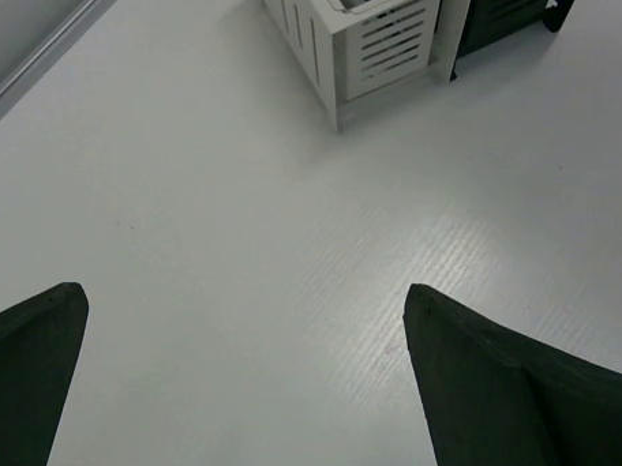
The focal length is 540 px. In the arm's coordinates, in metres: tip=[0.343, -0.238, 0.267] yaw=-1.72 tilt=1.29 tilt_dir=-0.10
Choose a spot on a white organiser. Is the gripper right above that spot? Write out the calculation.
White organiser: pixel (382, 44)
Going straight down, the gripper lands at: (319, 395)
Gap right in the picture ≈ 0.065 m
Gap up in the picture ≈ 0.238 m
Picture right, in the arm's axes = (cos(yaw), sin(yaw)) = (cos(-1.72), sin(-1.72)) = (-0.149, -0.989)
Picture up, in the arm's axes = (-sin(yaw), cos(yaw)) = (0.989, -0.149)
Move = gap right × picture right + gap up × picture up = 0.065 × (-0.149, -0.989) + 0.238 × (0.989, -0.149) = (0.226, -0.100) m
New position = tip + move = (0.343, -0.238) + (0.226, -0.100) = (0.569, -0.338) m
Distance to move = √(0.226² + (-0.100)²) = 0.247 m
Lined up (within 0.02 m)? 0.247 ≥ 0.02, so no
